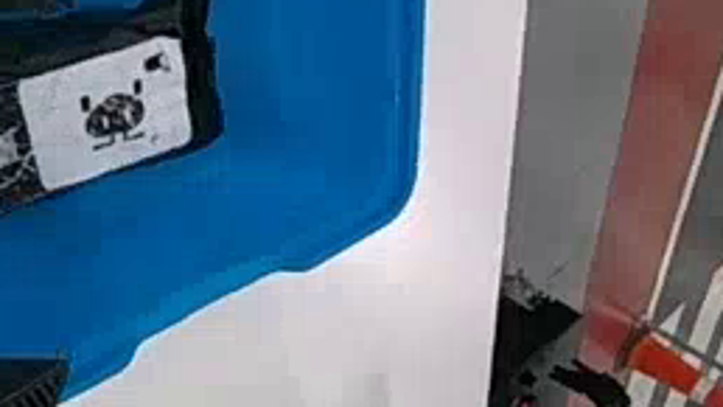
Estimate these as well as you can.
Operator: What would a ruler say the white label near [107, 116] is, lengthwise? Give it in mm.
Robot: roughly 64 millimeters
